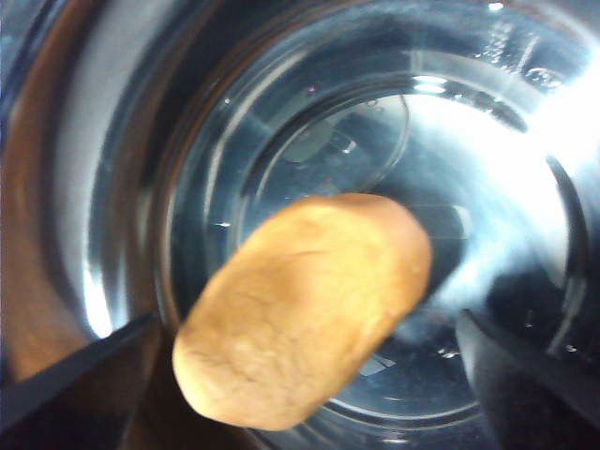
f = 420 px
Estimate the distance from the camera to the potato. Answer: 4.3 inches
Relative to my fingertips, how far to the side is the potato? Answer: left 0.1 inches
